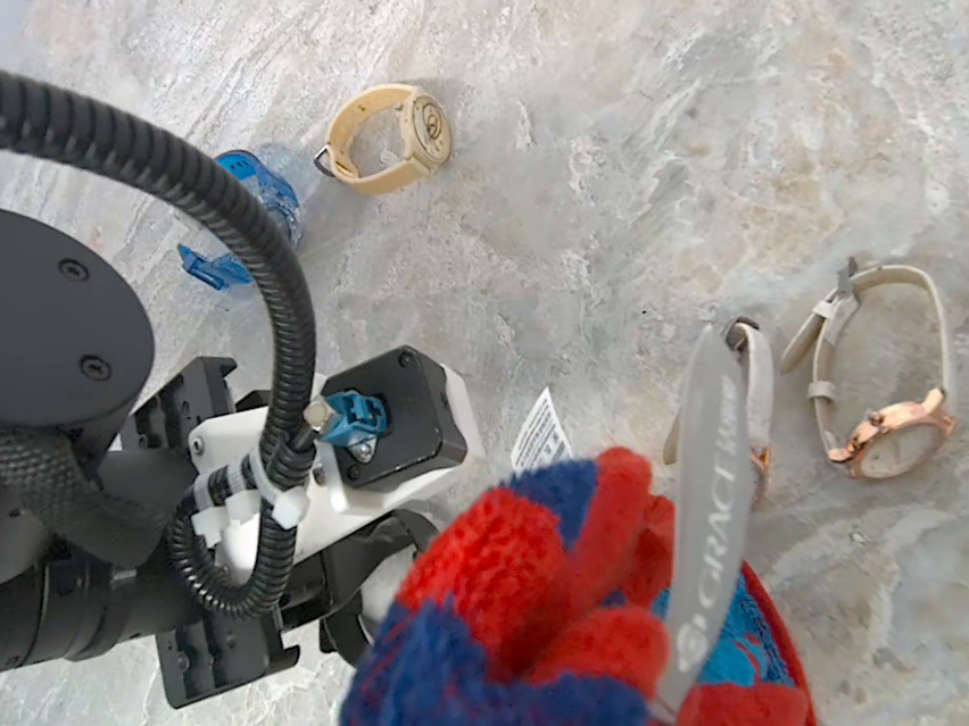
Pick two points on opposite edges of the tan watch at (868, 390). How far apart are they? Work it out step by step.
Physical size ≈ 6.7 cm
Edges: (859, 269), (876, 478)
Size in pixels = √((876 − 859)² + (478 − 269)²) = 210 px
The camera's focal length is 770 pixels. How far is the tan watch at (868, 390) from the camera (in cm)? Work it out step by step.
Depth = focal length × physical size / size in pixels = 770 × 6.7 / 210 = 24.6 cm
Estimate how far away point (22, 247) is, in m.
0.17
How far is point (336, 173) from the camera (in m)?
0.39
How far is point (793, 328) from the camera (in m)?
0.28
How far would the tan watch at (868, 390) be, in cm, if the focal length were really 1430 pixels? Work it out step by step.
Depth = focal length × physical size / size in pixels = 1430 × 6.7 / 210 = 45.6 cm
